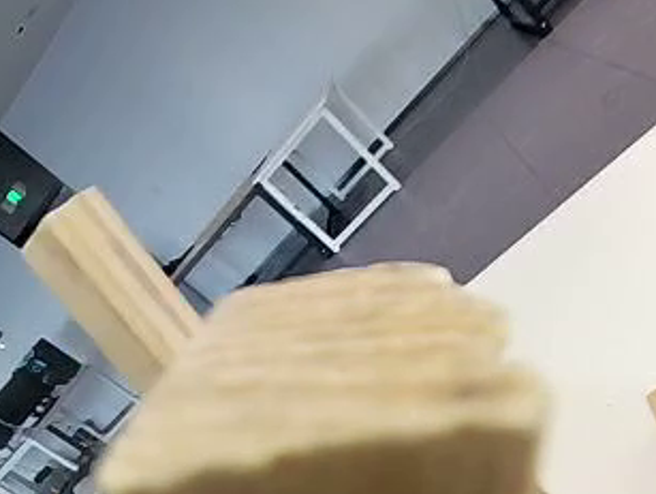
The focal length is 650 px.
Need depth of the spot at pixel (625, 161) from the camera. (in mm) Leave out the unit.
454
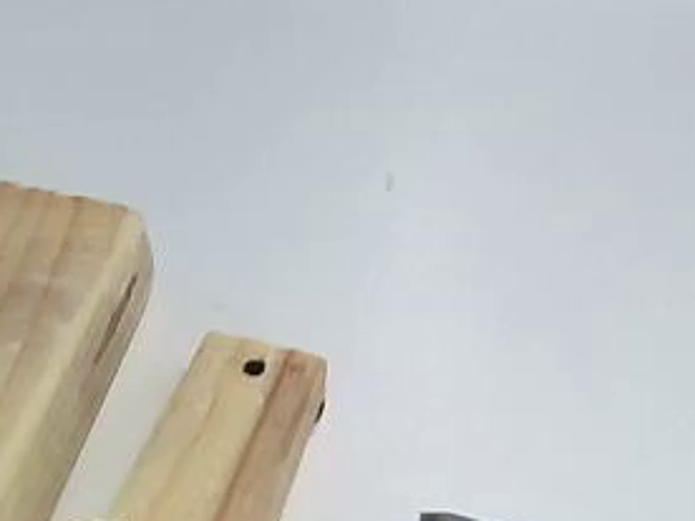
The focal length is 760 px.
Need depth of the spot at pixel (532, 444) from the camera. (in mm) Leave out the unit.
158
